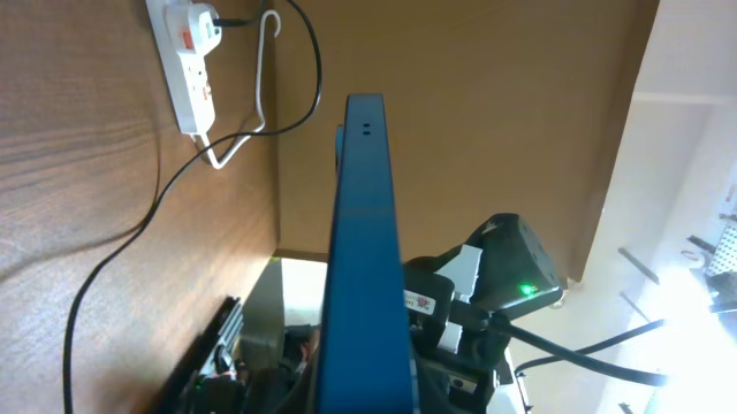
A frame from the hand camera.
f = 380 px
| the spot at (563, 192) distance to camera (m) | 0.86 |
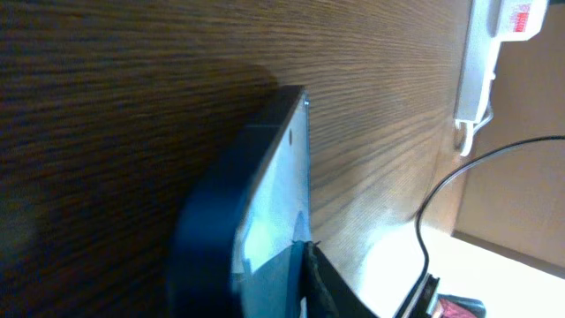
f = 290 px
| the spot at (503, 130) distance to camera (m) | 0.69 |
